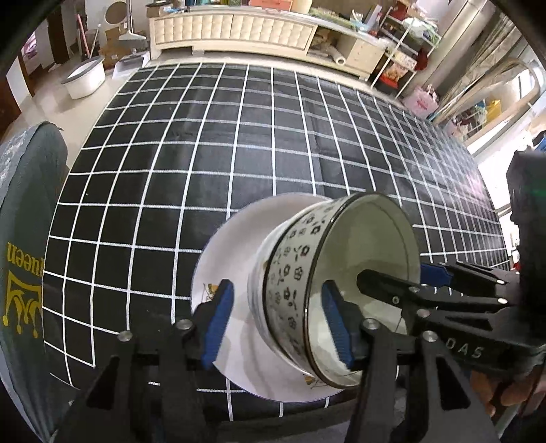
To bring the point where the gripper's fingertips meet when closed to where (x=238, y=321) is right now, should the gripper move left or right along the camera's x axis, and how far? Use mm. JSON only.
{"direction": "left", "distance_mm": 31}

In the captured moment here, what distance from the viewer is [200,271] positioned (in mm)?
146

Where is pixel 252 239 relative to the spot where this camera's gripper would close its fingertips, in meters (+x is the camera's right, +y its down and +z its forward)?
(-0.020, -0.026, 0.048)

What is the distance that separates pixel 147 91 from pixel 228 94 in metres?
0.153

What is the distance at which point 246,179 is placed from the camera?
0.777 ft

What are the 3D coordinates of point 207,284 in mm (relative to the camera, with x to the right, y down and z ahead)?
(-52, 42, 149)

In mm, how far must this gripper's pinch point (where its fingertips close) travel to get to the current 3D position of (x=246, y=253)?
56

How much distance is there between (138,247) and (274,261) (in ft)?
0.541

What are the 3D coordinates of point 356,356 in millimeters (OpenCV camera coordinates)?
(28, 45, 60)

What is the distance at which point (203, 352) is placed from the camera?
6.5cm

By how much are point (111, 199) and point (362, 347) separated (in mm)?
269

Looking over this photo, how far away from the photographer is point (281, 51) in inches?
43.22

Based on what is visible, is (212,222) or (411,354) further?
(212,222)

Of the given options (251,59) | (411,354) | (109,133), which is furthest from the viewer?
(251,59)

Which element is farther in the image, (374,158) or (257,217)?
(374,158)

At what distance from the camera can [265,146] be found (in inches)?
10.27

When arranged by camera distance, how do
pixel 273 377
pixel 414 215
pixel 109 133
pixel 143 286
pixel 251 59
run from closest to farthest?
pixel 273 377
pixel 143 286
pixel 109 133
pixel 414 215
pixel 251 59

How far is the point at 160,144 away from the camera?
0.227 m

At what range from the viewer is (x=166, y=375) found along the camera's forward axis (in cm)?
4.8

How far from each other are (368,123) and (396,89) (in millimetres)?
1679

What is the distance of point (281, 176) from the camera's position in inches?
9.80

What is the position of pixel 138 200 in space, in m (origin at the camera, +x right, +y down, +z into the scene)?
(-0.156, -0.032, 0.197)

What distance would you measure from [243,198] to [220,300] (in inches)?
5.85

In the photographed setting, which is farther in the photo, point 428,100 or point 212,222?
point 428,100

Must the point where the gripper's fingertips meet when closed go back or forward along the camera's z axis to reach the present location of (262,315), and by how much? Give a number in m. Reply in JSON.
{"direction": "back", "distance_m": 0.033}

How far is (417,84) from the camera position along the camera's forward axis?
118.5cm

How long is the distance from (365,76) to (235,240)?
1.885 meters
